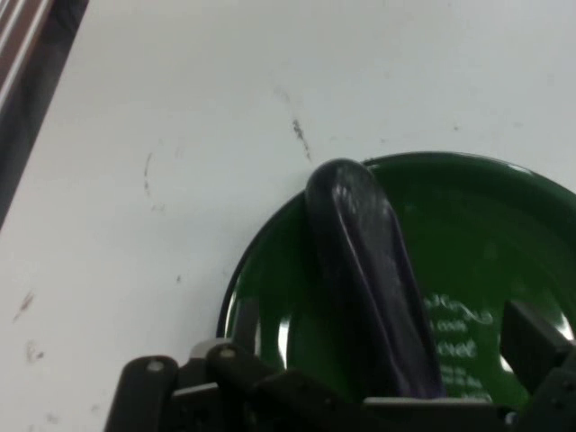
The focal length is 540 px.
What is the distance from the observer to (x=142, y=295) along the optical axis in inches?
13.33

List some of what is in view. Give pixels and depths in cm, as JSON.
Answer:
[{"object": "green plate", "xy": [487, 225], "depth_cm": 31.0}, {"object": "eggplant", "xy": [365, 270], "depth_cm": 25.1}]

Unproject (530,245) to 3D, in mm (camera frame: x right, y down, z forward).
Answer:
(133, 16, 301)

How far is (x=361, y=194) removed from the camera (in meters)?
0.271

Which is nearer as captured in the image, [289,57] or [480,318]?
[480,318]

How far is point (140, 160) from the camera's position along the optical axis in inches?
15.48

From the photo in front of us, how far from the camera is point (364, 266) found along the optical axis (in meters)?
0.252

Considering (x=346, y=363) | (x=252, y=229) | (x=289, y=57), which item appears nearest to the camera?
(x=346, y=363)

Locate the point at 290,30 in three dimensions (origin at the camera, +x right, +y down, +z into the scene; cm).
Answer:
(0.1, -14.8, 43.6)

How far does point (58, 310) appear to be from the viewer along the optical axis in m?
0.343

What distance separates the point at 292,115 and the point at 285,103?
1.2 cm

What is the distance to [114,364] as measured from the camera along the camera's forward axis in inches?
12.57

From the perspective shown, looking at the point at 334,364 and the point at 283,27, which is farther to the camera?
the point at 283,27

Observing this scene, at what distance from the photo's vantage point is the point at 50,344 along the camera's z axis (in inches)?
13.11

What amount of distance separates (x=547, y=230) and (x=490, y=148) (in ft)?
0.235

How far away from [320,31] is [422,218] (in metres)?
0.191

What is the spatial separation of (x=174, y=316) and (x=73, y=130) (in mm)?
183

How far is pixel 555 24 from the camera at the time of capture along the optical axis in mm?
392
